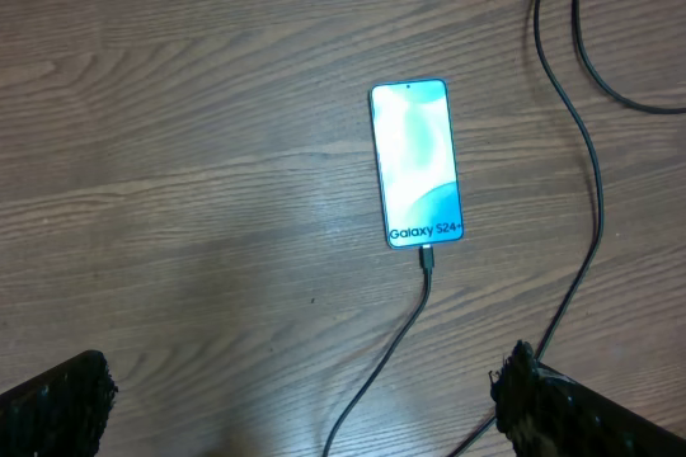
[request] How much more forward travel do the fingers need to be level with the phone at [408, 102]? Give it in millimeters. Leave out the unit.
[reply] 339
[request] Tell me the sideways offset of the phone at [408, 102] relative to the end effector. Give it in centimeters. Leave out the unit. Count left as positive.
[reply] -9.2
